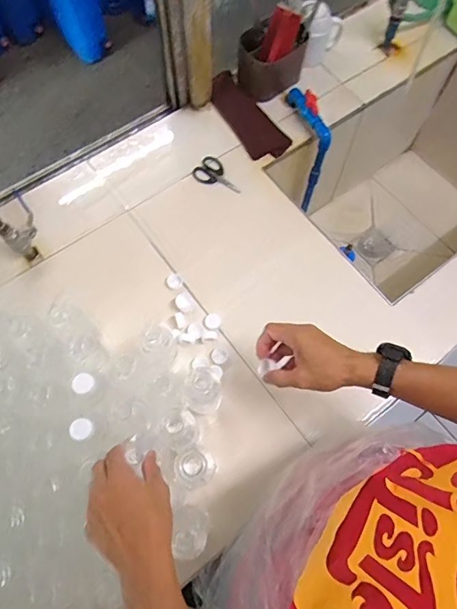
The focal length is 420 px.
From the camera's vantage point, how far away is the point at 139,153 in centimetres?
90.7

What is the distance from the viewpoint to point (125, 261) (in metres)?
0.830

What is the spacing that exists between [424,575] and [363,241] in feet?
3.754

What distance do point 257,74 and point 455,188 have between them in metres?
0.828

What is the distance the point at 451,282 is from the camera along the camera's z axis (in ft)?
2.775

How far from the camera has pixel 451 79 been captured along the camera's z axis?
1.177 metres

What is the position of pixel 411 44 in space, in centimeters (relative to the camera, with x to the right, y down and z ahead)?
(46.9, -66.5, 107.5)

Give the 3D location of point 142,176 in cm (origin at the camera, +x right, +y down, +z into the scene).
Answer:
(-18.4, -27.4, 90.0)

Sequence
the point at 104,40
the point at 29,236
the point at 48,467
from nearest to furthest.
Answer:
1. the point at 48,467
2. the point at 29,236
3. the point at 104,40

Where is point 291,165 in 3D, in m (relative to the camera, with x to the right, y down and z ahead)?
(0.146, -0.323, 0.979)

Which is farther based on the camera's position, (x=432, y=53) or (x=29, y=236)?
(x=432, y=53)

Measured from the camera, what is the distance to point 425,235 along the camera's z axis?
131.5 centimetres

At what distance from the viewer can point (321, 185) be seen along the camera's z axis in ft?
4.354

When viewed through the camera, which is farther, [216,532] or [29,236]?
[29,236]

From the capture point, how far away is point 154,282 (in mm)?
813

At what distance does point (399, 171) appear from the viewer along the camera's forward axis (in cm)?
141.0

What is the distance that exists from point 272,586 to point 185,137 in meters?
0.831

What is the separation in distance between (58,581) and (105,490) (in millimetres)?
149

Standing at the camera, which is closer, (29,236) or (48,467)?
(48,467)

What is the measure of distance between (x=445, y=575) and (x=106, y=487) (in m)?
0.317

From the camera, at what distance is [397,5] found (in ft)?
3.208

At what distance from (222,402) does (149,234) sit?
0.363 metres

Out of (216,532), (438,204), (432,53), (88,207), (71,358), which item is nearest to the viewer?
(71,358)
